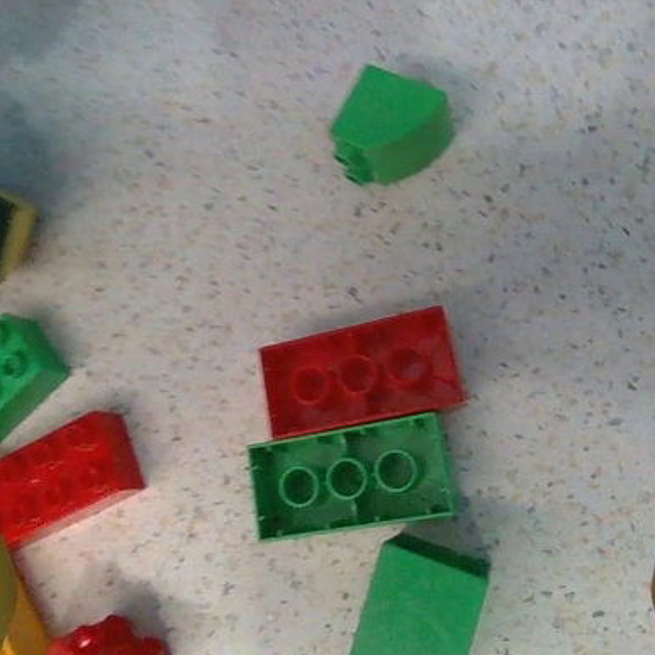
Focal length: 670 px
(1) If objects in the photo were listed from top to bottom, which of the green brick near (x=380, y=472) or the green lego near (x=426, y=591) would come earlier?
[1] the green lego [2] the green brick
Solution: 2
(2) Which of the red lego near (x=384, y=369) or the green lego near (x=426, y=591) would a wiper moving downward from the image's top border reach sooner?
[1] the green lego [2] the red lego
Solution: 2
